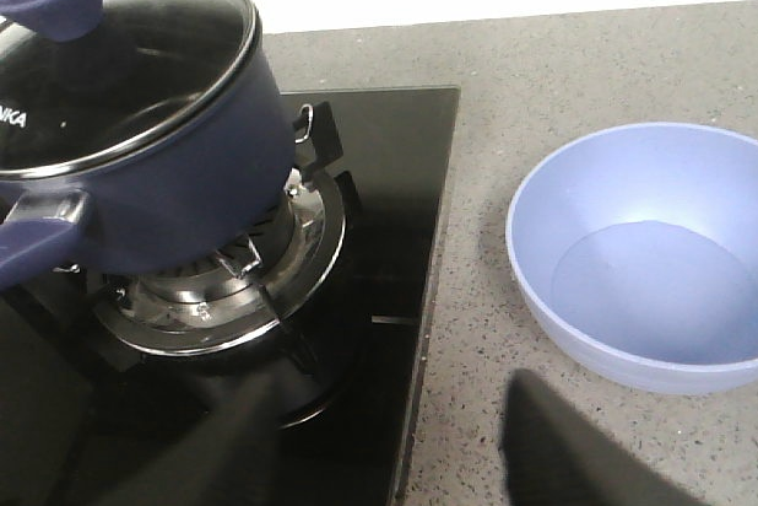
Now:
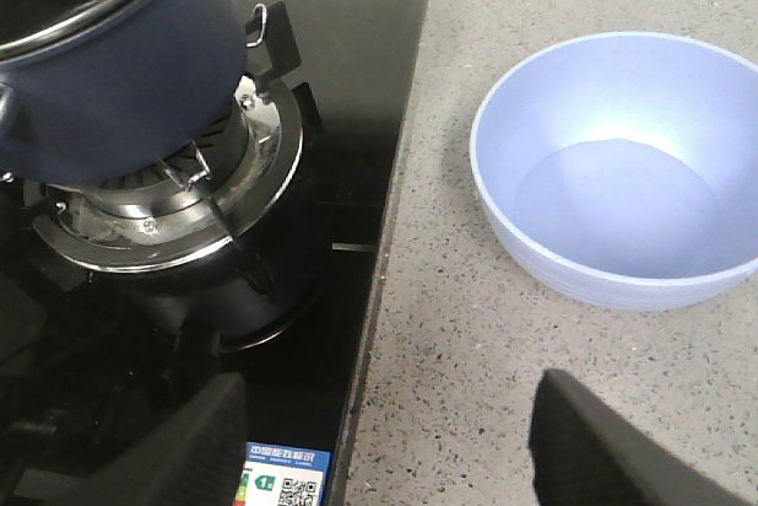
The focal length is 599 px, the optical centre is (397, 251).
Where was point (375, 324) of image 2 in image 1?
[418, 406]
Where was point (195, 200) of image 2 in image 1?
[245, 285]
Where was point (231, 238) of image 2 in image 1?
[278, 321]
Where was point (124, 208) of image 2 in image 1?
[179, 294]
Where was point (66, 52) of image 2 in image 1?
[139, 160]
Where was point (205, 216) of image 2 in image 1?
[254, 300]
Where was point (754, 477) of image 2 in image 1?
out of view
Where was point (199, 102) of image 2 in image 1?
[252, 197]
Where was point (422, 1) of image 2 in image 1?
[455, 94]
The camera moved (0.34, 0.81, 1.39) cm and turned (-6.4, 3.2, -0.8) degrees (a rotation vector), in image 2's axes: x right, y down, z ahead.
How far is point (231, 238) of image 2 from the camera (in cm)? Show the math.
Same point in image 1: (278, 321)
Lens distortion: small
With the camera's turn undone = (278, 321) rotated by (6.4, -3.2, 0.8) degrees = (243, 252)
Shift in y = 252 - 238 = 14 px
Pixels from centre = 252 - 251 = 1 px
Depth = (focal length * move down - pixels from centre * move ahead) / shift = (599 * 0.81 - 1 * 1.39) / 14 = (485.19 - 1.39) / 14 = 483.8 / 14 = 34.6 cm
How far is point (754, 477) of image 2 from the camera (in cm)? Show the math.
Same point in image 1: out of view, so can't triangulate
Estimated depth: about 25.8 cm
